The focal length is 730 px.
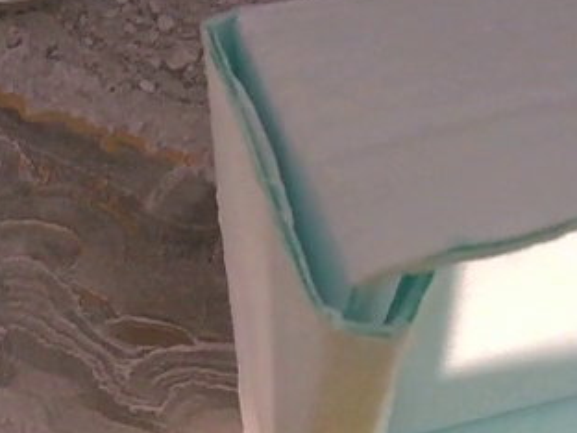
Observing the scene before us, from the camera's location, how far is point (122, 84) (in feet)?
0.49

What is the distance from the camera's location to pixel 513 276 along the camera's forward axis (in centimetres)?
12.0

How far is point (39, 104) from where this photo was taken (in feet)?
0.48

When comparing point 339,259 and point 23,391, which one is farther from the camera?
point 23,391

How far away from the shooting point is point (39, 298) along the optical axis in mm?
141

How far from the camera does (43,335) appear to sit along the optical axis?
14.1 centimetres

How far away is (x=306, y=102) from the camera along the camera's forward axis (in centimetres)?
6.8

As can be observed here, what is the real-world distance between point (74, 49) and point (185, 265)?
4.8cm

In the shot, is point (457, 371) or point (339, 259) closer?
point (339, 259)

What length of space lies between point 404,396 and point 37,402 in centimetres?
7.1

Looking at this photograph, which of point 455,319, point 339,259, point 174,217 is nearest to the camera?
point 339,259

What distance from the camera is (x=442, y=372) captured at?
0.436 feet

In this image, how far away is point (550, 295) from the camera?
4.93 inches

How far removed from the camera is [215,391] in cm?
14.5

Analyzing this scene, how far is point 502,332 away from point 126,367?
0.238 ft

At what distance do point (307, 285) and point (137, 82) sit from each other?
0.10 meters

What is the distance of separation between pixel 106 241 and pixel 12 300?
0.02 meters

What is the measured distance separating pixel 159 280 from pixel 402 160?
0.303 feet

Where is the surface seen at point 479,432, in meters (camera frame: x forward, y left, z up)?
(0.145, -0.040, -0.044)

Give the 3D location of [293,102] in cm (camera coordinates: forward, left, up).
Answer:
(6.9, 0.0, 1.0)

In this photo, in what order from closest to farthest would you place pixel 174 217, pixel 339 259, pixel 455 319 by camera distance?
pixel 339 259, pixel 455 319, pixel 174 217

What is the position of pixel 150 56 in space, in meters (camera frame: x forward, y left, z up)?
(0.150, 0.028, 0.032)

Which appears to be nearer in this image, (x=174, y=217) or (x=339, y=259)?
(x=339, y=259)
